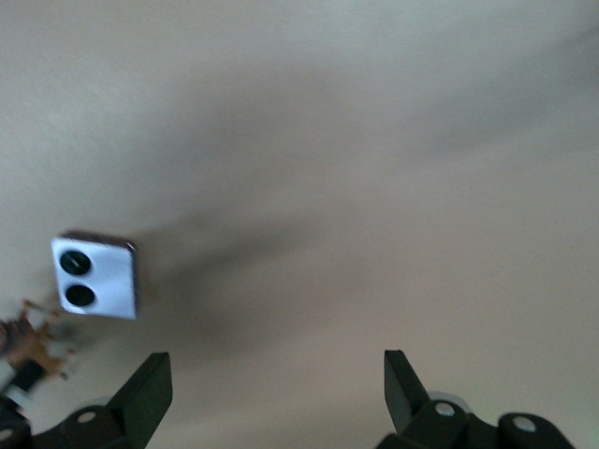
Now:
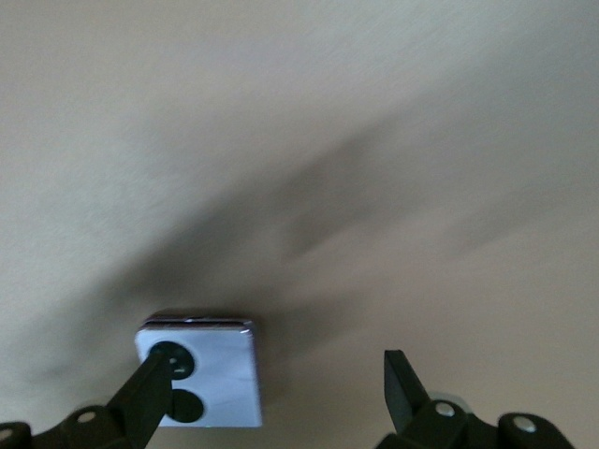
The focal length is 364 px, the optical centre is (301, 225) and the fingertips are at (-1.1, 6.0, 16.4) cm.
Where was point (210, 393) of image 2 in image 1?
[100, 289]
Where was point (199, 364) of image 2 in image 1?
[95, 269]
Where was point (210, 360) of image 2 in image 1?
[102, 267]
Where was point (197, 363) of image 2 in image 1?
[93, 268]
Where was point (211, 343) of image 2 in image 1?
[104, 255]
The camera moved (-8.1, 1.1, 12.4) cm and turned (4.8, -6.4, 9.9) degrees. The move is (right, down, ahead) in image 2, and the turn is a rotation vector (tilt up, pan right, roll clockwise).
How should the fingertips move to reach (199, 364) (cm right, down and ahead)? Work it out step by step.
Same point in image 1: (95, 269)
Lens distortion: too large to triangulate
Depth by eye ≈ 23.4 cm
Right of the camera = (x - centre x) · depth / focal length = (199 - 301) · 23.4 / 364 = -6.6 cm
Down from the camera = (y - centre y) · depth / focal length = (364 - 225) · 23.4 / 364 = 8.9 cm
Offset = (right, down, depth) - fingertips = (-6.6, 8.9, 23.4) - (-1.1, 6.0, 16.4) = (-5.5, 2.9, 7.0) cm
Between the fingers? no
